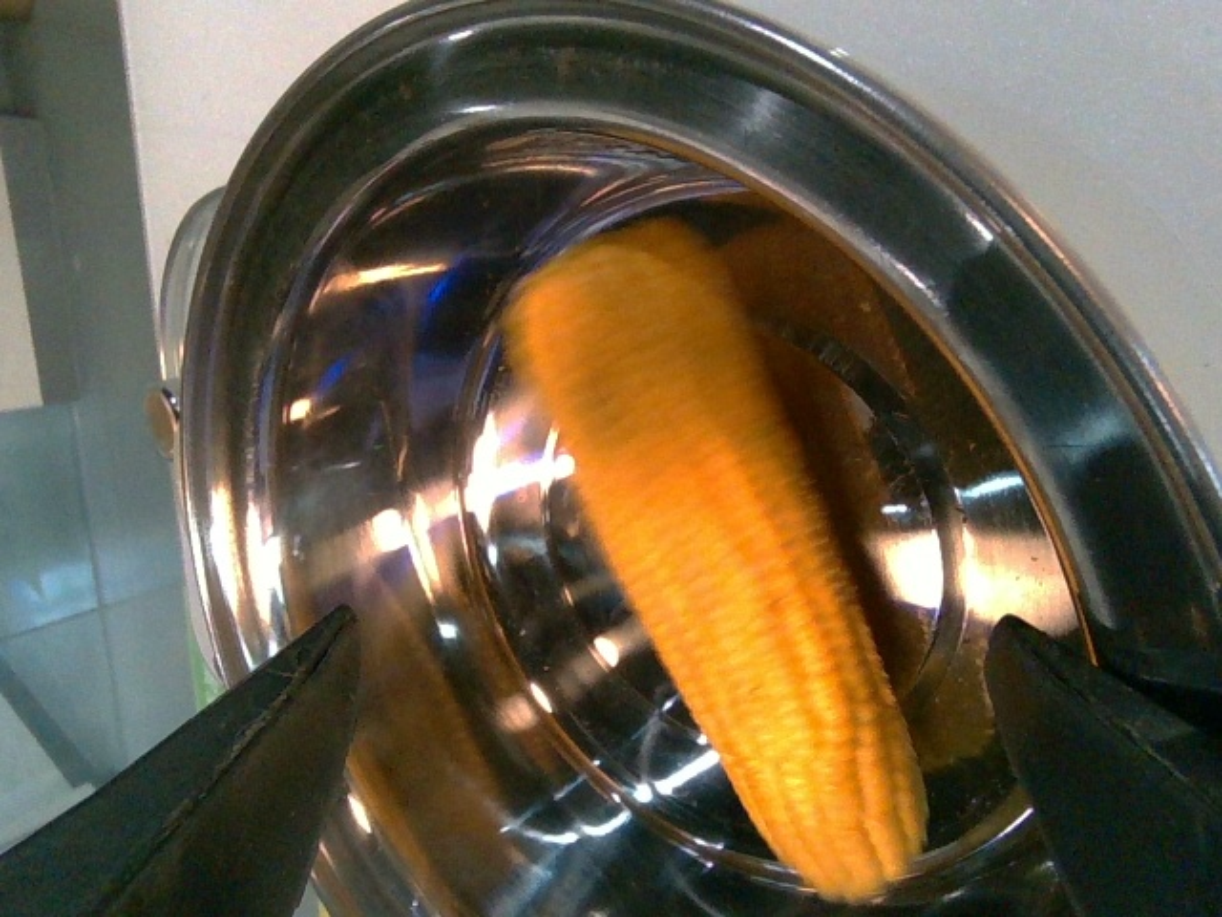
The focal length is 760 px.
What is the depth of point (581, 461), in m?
0.165
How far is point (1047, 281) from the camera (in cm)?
7.7
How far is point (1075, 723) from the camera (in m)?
0.085
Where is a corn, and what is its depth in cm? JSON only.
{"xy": [726, 575], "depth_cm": 15.5}
